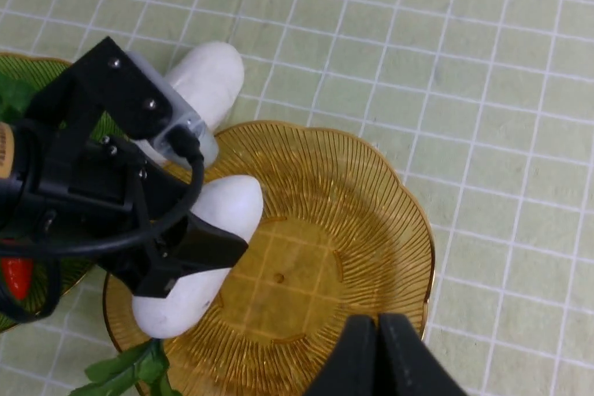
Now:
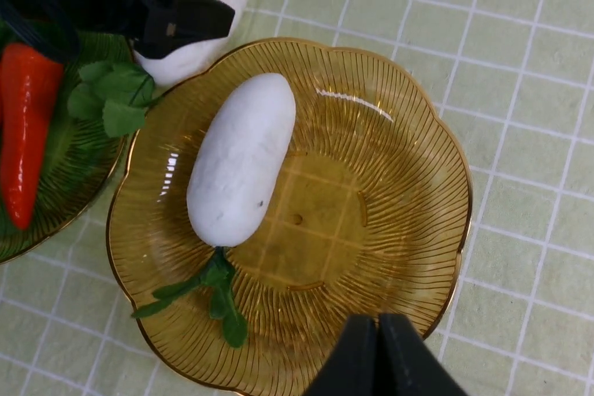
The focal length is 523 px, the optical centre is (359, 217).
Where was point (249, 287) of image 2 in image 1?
[236, 343]
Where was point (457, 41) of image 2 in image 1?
[416, 117]
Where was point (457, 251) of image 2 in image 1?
[424, 301]
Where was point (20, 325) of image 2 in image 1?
[17, 390]
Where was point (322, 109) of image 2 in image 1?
[300, 178]
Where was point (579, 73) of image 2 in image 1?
[522, 142]
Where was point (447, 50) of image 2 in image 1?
[408, 125]
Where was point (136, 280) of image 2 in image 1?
[131, 341]
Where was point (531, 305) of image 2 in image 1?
[493, 346]
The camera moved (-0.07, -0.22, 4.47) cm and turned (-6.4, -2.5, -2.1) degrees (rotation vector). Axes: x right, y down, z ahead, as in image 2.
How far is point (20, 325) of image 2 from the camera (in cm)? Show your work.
In image 1: (17, 390)
Lens distortion: small
With the camera's turn undone = (17, 390) rotated by (6.4, 2.5, 2.1) degrees = (53, 312)
Shift in x = 53 - 20 = 33 px
Pixels from centre = 53 - 359 = -306 px
Depth = (focal length * move right - pixels from centre * move ahead) / shift = (523 * (-0.07) - (-306) * 4.47) / 33 = (-36.61 - (-1367.82)) / 33 = 1331.21 / 33 = 40.3 cm
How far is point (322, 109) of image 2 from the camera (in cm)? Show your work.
In image 1: (300, 178)
Lens distortion: small
With the camera's turn undone = (300, 178) rotated by (6.4, 2.5, 2.1) degrees = (325, 117)
Shift in y = 117 - 109 = 8 px, too small to triangulate
Depth ~ 39.8 cm
